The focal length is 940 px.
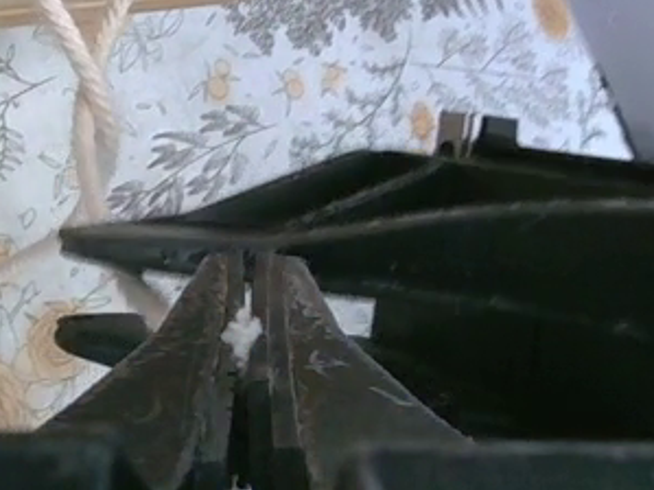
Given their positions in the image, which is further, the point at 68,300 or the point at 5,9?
the point at 68,300

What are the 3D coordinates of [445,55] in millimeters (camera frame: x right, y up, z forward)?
(68, 111, 544)

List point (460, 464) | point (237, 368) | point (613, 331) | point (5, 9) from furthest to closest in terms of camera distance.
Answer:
1. point (5, 9)
2. point (613, 331)
3. point (237, 368)
4. point (460, 464)

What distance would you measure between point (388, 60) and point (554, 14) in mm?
184

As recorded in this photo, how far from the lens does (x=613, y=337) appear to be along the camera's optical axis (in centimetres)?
16.9

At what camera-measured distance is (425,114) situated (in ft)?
1.723

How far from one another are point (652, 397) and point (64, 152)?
263 millimetres

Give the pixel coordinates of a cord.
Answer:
[86, 95]

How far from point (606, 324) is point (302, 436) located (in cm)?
8.8

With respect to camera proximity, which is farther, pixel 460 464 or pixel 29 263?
pixel 29 263

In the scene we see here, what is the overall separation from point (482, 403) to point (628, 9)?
0.577 meters

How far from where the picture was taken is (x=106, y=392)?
8.9 cm

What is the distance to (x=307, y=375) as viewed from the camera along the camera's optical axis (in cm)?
9.3

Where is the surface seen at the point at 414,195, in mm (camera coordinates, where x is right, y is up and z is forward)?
(18, 10, 194)

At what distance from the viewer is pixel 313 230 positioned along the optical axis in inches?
6.81

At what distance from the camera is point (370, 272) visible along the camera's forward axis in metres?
0.164

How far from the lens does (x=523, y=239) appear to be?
15.7 cm

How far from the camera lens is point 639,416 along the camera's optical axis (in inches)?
6.62
